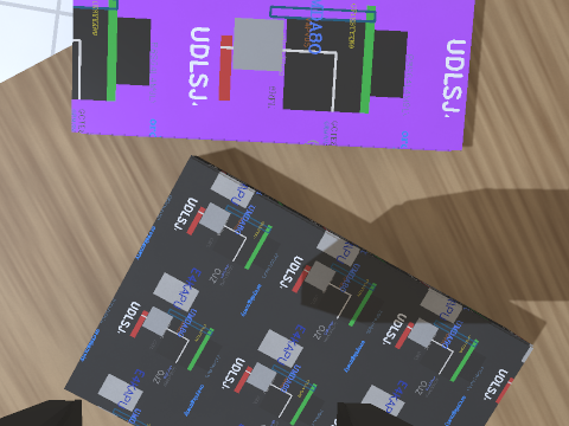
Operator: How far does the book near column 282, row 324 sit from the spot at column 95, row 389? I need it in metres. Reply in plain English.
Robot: The estimated distance from the book near column 282, row 324 to the spot at column 95, row 389 is 0.089 metres.
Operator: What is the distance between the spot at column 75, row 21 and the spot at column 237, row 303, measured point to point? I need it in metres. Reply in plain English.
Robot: The segment joining the spot at column 75, row 21 and the spot at column 237, row 303 has a length of 0.144 metres.
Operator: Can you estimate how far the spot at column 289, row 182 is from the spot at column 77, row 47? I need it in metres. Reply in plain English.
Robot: Between the spot at column 77, row 47 and the spot at column 289, row 182, the distance is 0.114 metres.
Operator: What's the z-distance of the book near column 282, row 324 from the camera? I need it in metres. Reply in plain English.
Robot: The book near column 282, row 324 has a depth from the camera of 0.228 metres.
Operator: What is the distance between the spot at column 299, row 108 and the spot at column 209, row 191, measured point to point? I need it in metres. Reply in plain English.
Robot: A string stretched from the spot at column 299, row 108 to the spot at column 209, row 191 would measure 0.056 metres.
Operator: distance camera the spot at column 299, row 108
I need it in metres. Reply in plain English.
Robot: The camera is separated from the spot at column 299, row 108 by 0.231 metres.
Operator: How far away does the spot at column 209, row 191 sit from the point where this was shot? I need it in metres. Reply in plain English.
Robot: The z-distance from the camera to the spot at column 209, row 191 is 0.220 metres.
